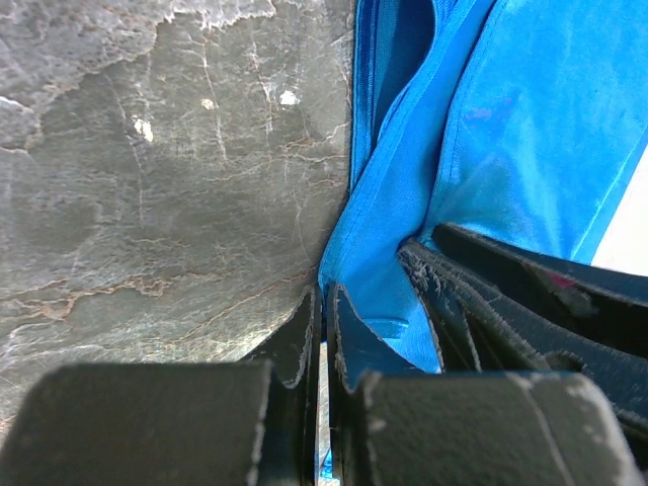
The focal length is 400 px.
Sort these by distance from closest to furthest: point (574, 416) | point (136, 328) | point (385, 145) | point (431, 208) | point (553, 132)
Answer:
point (574, 416), point (136, 328), point (385, 145), point (431, 208), point (553, 132)

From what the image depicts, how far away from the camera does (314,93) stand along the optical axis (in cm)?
11.8

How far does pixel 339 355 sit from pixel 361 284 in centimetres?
7.9

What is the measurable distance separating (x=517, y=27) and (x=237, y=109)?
0.399 feet

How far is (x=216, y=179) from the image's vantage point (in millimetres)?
110

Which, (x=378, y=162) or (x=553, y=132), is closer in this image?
(x=378, y=162)

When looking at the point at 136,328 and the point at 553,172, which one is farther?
the point at 553,172

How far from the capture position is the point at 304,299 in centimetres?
12.8

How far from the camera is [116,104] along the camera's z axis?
3.45 inches

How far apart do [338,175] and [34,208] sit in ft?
0.283

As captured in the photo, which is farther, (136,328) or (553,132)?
(553,132)

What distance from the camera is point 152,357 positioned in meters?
0.121

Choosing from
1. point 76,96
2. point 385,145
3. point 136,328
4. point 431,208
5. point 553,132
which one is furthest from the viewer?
point 553,132

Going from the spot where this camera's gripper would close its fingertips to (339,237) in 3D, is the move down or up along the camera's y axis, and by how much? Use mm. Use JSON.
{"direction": "up", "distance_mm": 21}

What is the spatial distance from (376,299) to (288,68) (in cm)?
10.1

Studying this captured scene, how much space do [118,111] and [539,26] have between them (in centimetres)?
16.4

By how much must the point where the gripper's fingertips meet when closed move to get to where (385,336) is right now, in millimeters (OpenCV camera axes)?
(28, 25, 38)

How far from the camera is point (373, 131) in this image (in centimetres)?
13.5

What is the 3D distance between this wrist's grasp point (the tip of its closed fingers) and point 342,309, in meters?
0.033

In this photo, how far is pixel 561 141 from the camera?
19.9 centimetres

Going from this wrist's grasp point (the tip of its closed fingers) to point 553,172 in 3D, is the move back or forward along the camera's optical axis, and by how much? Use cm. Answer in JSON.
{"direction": "forward", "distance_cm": 5.3}

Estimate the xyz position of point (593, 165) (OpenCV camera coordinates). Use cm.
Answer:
(14.9, -4.5, 22.2)

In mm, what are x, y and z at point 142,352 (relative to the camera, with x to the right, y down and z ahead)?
(-56, 32, 118)

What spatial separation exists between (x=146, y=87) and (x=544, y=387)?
95mm

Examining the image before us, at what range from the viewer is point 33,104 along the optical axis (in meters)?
0.079

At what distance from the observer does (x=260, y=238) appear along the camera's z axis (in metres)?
0.128

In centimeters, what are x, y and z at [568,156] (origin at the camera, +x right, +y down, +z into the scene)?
(12.5, -4.6, 20.6)
